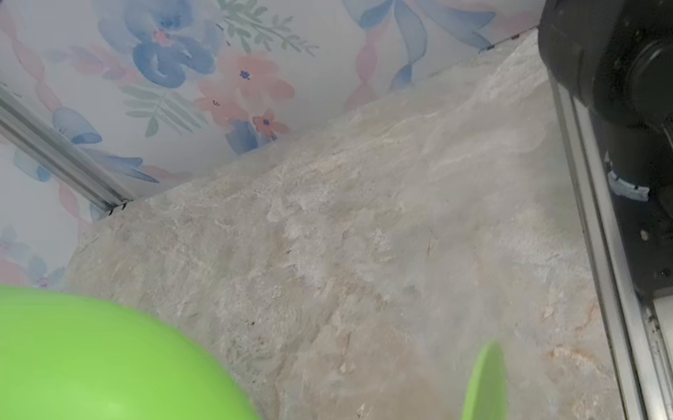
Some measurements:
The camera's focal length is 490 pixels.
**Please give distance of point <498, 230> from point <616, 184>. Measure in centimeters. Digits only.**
9.7

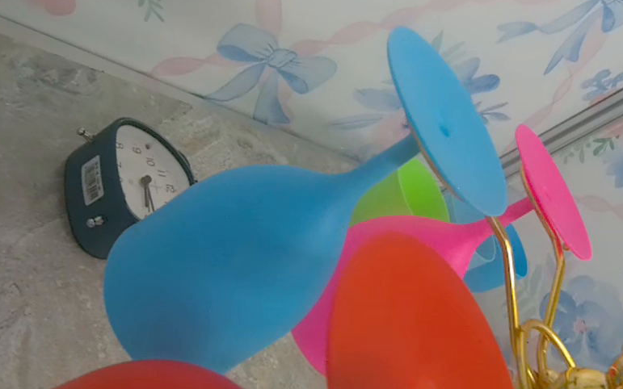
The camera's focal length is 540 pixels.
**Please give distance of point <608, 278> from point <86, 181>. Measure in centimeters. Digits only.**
74.5

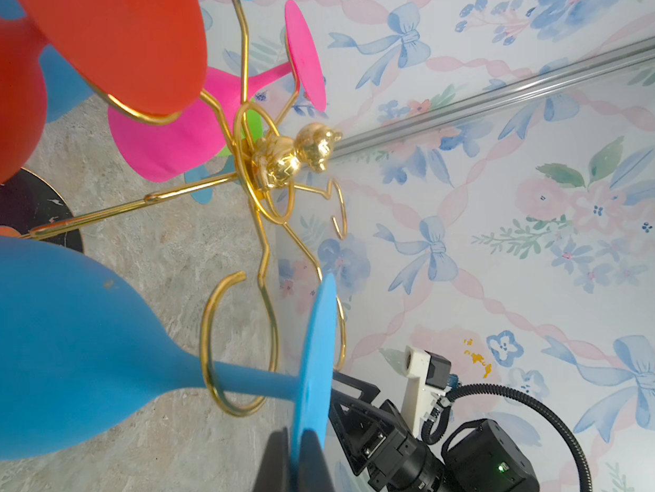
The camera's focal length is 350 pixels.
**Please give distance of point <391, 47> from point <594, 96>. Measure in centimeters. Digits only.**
44.6

